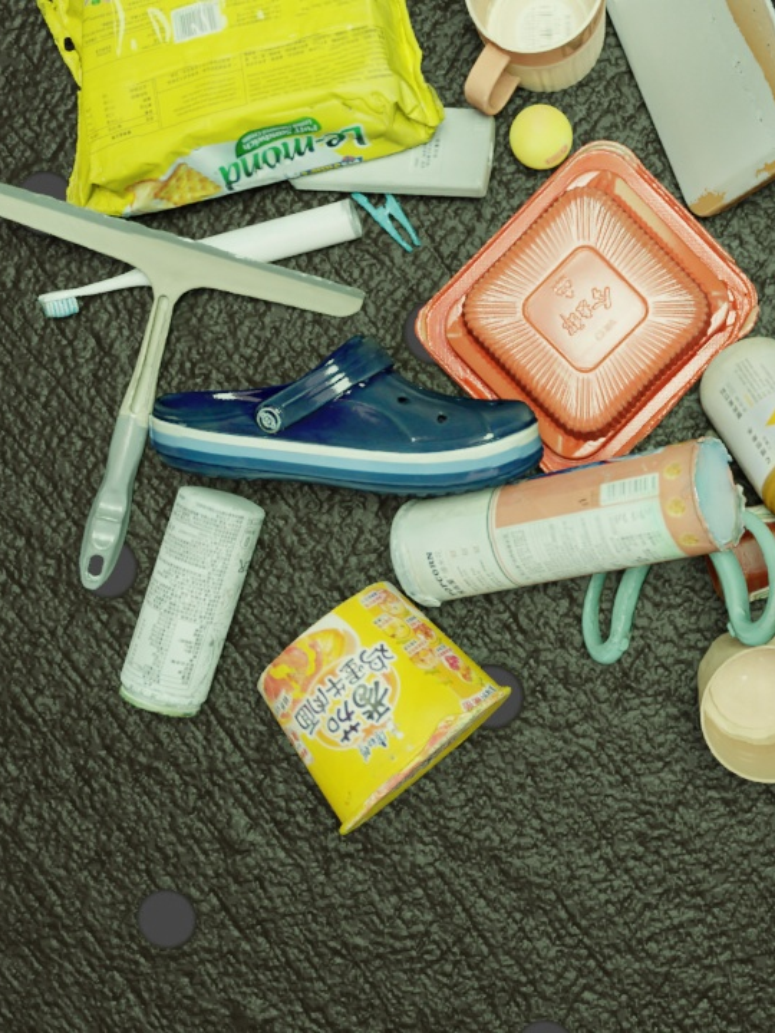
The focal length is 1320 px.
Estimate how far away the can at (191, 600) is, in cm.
87.5
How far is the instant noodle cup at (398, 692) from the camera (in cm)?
84.0
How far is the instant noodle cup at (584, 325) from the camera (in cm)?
83.7
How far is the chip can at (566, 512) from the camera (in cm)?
80.9
